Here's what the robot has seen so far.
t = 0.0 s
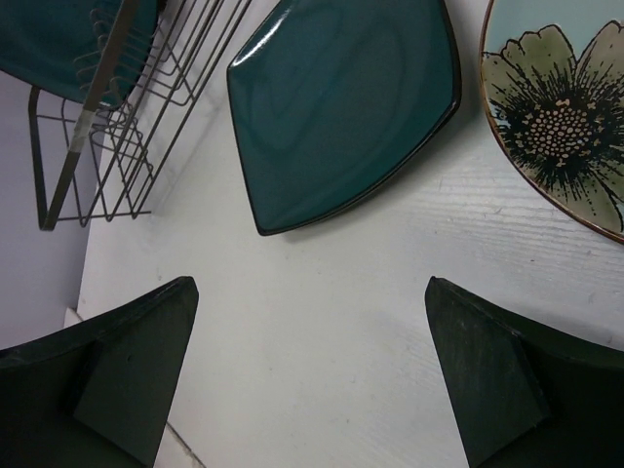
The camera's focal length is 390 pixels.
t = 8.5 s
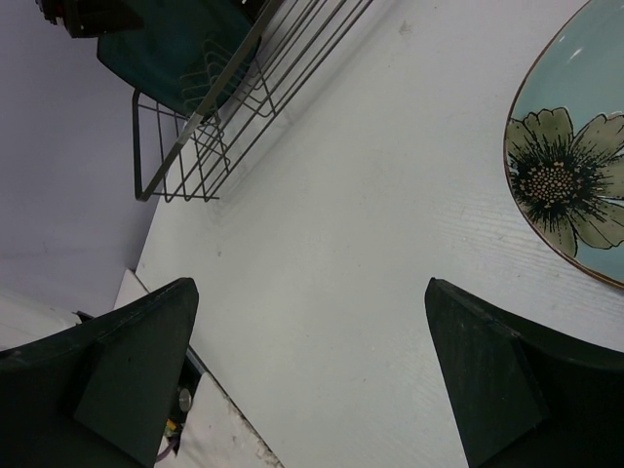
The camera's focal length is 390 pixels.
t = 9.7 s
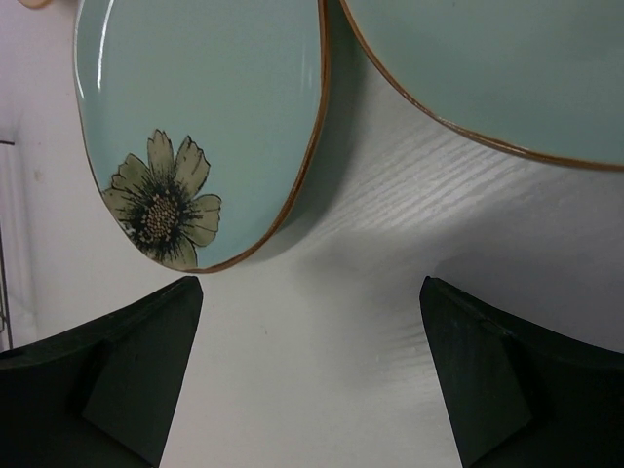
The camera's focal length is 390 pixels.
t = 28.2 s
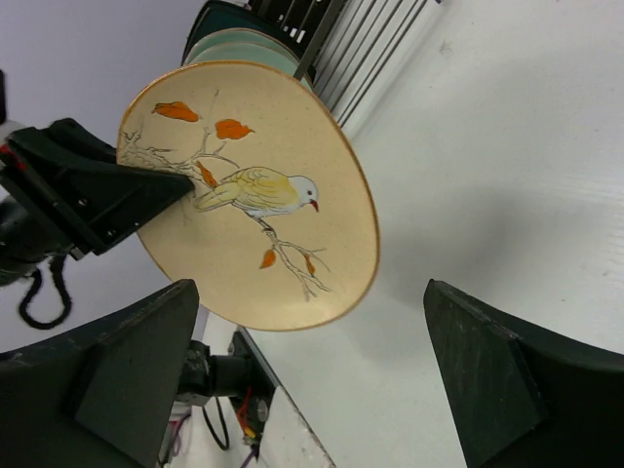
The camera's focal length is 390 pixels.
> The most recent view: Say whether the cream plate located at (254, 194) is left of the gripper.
yep
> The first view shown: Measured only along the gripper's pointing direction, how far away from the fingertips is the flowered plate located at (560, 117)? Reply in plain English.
It's 0.067 meters.
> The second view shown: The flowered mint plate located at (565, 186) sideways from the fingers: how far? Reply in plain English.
About 0.157 meters right, I think.
